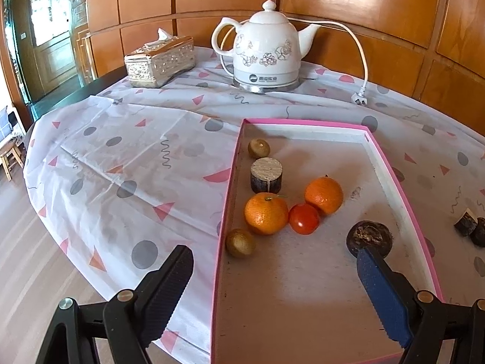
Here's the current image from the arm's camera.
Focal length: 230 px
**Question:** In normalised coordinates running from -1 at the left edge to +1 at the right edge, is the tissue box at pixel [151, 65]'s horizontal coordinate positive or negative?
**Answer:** negative

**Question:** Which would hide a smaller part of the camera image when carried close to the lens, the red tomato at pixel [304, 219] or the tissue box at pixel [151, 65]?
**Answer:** the red tomato

